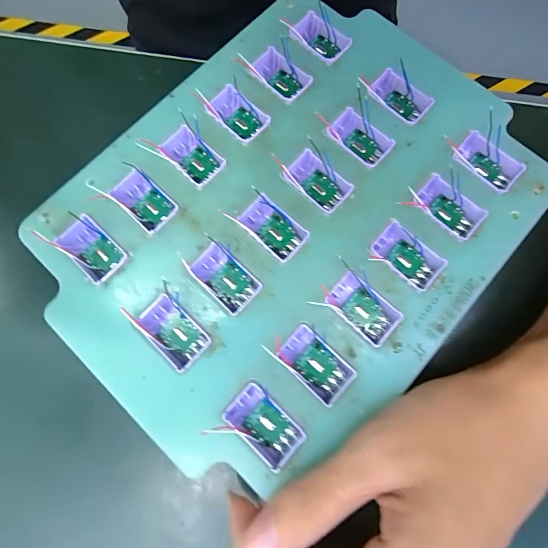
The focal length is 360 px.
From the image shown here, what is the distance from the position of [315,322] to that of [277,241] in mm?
43

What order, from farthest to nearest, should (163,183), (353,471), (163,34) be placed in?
1. (163,34)
2. (163,183)
3. (353,471)

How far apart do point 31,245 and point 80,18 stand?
1.478 feet

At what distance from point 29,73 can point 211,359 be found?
245 mm

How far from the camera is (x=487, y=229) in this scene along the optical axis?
0.16 metres

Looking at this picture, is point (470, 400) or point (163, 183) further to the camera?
point (163, 183)

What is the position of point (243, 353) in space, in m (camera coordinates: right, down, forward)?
(-0.013, 0.033, 0.161)

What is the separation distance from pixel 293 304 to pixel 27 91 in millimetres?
246

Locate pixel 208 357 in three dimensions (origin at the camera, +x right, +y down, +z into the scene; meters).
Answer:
(-0.028, 0.035, 0.162)

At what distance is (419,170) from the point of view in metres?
0.17

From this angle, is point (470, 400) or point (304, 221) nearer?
point (470, 400)

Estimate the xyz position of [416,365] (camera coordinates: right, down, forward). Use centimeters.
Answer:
(6.1, 3.8, 15.5)

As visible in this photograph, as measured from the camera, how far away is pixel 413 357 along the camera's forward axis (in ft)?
0.51

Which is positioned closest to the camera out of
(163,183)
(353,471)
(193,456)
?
(353,471)

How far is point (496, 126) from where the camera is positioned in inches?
6.34

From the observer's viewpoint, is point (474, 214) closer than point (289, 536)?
No

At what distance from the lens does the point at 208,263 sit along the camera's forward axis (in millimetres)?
177

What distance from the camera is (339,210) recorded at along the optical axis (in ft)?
0.56

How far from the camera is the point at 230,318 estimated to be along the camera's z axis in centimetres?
16.4

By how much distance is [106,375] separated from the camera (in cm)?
16.3

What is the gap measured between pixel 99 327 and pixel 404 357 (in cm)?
13.4

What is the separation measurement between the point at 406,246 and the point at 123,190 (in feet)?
0.47

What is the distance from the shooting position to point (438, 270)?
16.1cm
